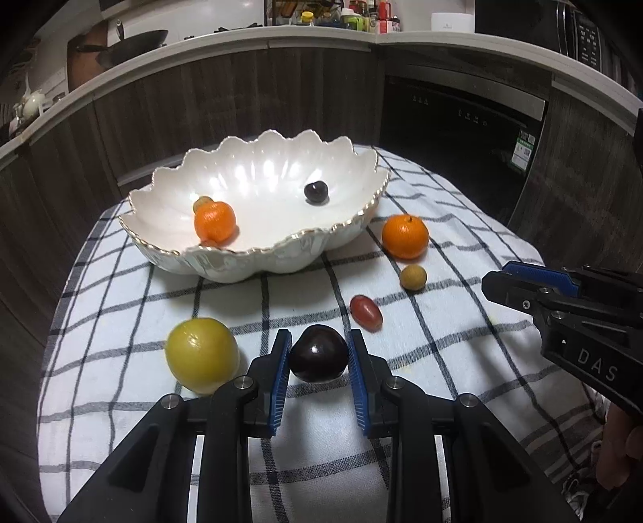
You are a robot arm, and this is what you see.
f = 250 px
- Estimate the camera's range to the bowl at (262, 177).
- 33.1 cm
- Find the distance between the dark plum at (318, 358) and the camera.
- 10.0 cm
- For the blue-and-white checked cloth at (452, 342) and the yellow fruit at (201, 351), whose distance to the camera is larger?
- The blue-and-white checked cloth
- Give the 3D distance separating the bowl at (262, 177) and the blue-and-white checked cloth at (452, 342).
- 31.3 cm
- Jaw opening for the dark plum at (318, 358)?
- 2.5 cm
